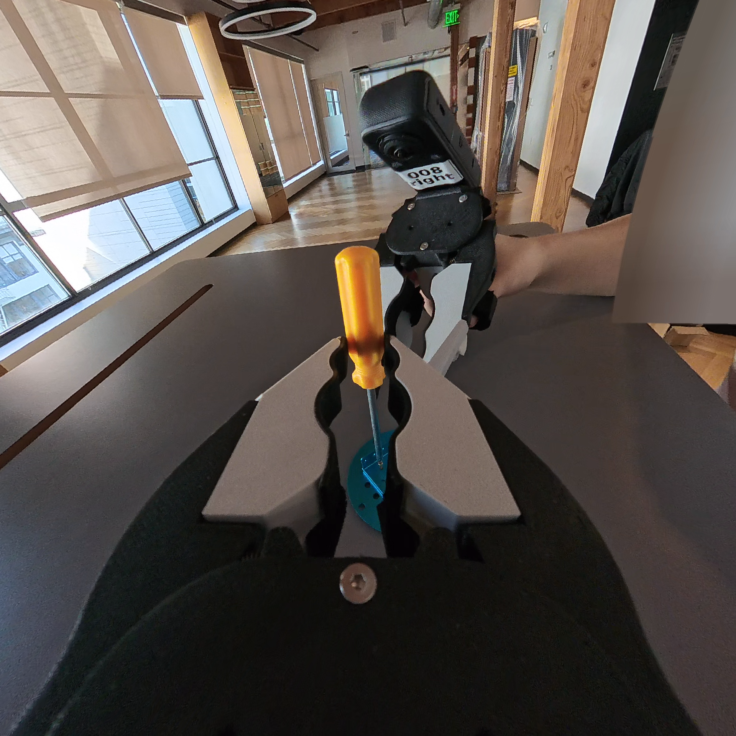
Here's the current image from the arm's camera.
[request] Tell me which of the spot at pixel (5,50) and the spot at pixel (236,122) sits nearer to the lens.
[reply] the spot at pixel (5,50)
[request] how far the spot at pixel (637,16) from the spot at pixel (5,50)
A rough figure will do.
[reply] 5.8m
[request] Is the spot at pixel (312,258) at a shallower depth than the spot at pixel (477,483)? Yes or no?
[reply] no
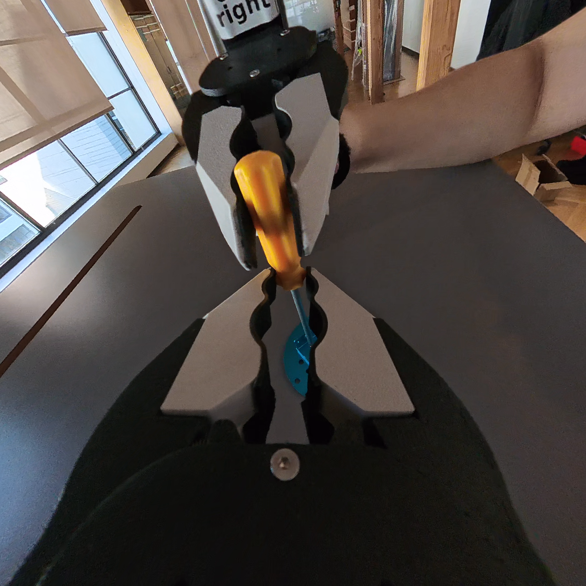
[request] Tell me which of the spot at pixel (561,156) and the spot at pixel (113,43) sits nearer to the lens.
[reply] the spot at pixel (561,156)
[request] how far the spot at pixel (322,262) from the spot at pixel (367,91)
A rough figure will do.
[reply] 5.3m
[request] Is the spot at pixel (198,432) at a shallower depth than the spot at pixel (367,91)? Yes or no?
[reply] yes
